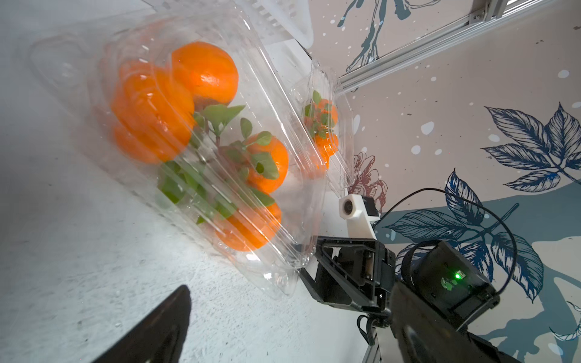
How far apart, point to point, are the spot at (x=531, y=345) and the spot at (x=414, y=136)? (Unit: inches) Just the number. 18.9
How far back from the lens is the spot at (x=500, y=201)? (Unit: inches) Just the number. 18.0
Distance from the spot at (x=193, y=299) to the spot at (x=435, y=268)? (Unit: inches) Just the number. 10.5
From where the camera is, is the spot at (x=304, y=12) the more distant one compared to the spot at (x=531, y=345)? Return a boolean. False
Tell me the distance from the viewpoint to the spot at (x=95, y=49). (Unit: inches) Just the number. 5.9
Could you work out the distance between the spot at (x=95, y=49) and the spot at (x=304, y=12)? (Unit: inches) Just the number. 8.3
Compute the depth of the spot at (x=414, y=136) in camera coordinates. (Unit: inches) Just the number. 22.7
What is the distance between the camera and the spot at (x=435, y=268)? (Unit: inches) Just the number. 9.6
